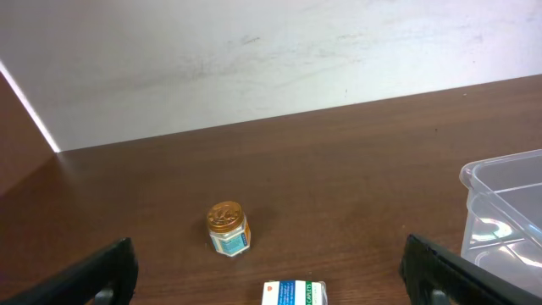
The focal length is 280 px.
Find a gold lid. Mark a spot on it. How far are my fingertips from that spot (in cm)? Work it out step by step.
Where the fingertips would meet: at (268, 250), depth ≈ 9.5 cm
Gold lid: at (224, 215), depth ≈ 29.1 cm
Ahead = object depth − fingertip depth = 29.1 − 9.5 = 19.6 cm
Right of the fingertips ≈ -4.9 cm
Down from the fingertips ≈ 3.2 cm
Total distance = √(ahead² + right² + down²) = √(19.6² + (-4.9)² + 3.2²) = 20.5 cm
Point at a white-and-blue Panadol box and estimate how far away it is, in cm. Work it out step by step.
Pixel: (284, 292)
Edge pixels: (263, 292), (325, 292)
Apparent span = 325 − 263 = 62 px
Actual span ≈ 5.2 cm
Depth = focal length × actual span / apparent span = 280 × 5.2 / 62 = 23.5 cm
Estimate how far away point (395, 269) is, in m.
0.261
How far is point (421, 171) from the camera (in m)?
0.379
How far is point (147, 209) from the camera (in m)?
0.410
